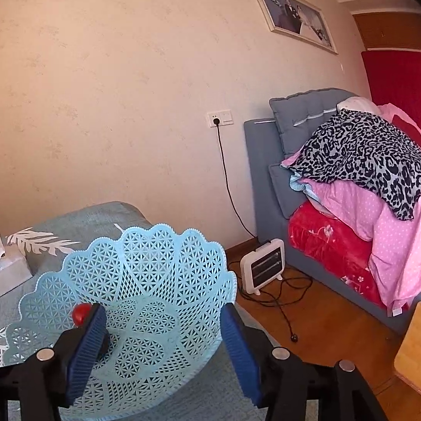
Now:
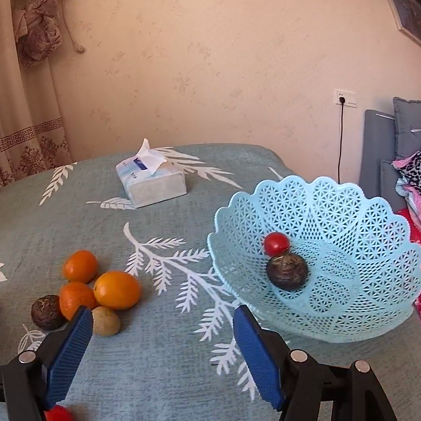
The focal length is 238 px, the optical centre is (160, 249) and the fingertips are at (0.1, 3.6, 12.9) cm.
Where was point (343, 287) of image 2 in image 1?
[155, 344]
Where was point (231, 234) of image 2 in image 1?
[40, 316]
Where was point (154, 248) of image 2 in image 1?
out of view
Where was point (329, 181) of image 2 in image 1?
[136, 230]
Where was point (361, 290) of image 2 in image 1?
[178, 342]
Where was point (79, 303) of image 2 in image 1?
out of view
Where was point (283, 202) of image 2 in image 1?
[95, 267]
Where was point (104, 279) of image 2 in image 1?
out of view
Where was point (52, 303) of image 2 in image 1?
out of view
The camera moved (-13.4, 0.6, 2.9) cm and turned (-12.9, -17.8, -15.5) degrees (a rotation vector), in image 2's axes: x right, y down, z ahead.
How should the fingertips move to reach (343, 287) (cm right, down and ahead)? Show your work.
Same point in image 1: (155, 344)
Lens distortion: too large to triangulate
Estimated depth: about 17.7 cm
Right of the camera: about 17.6 cm
Down from the camera: about 3.7 cm
Offset = (right, down, depth) - fingertips = (17.6, 3.7, 17.7) - (0.1, 3.6, 12.9) = (17.5, 0.1, 4.8) cm
Between the fingers? no
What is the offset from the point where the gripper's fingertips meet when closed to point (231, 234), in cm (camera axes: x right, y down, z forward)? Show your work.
Same point in image 1: (40, 316)
Lens distortion: too large to triangulate
Estimated depth: about 23.6 cm
Right of the camera: about 7.3 cm
Down from the camera: about -1.5 cm
Offset = (right, down, depth) - fingertips = (7.3, -1.5, 23.6) - (0.1, 3.6, 12.9) = (7.2, -5.1, 10.7) cm
Between the fingers? no
